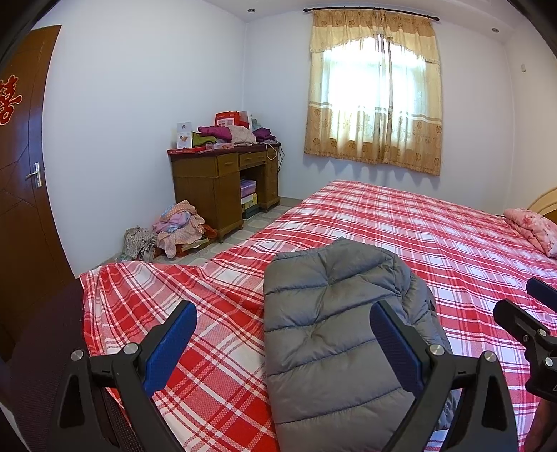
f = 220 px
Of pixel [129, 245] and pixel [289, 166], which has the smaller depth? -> Pixel [129, 245] sits closer.
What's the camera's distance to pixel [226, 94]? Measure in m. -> 2.29 metres from the camera.
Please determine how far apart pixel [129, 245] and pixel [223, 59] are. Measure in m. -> Straight line: 2.32 metres.
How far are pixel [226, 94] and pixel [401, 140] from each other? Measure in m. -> ~2.06 metres
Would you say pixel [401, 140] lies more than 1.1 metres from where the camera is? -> Yes.
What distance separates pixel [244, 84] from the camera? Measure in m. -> Estimated at 2.50 metres.
